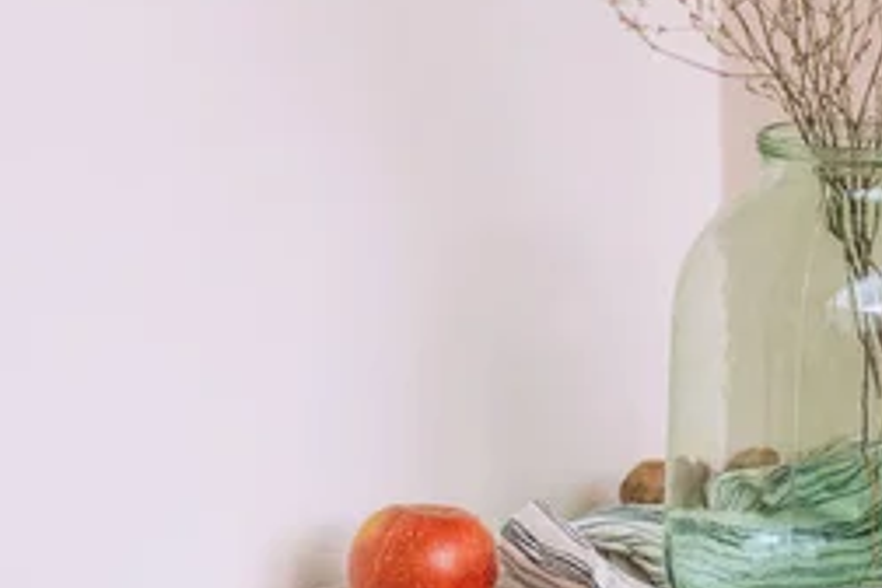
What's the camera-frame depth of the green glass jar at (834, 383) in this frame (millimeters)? 1731 mm
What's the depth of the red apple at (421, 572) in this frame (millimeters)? 1706 mm
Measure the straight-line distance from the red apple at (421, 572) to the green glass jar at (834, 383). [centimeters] 23.6 cm
